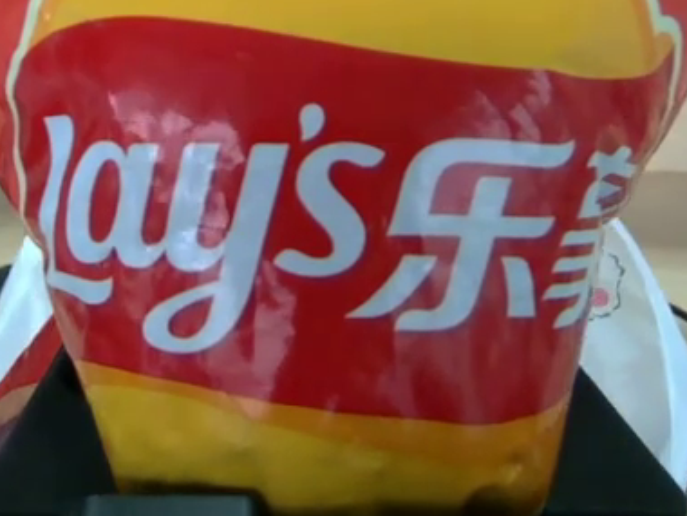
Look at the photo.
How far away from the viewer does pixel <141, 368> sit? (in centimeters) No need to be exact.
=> 6 centimeters
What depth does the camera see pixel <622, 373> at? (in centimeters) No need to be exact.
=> 26 centimeters
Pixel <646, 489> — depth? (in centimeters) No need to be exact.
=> 7 centimeters
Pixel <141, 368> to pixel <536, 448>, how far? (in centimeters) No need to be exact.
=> 4 centimeters
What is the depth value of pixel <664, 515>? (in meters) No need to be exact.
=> 0.07 meters
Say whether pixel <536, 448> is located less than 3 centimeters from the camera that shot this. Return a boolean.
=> False
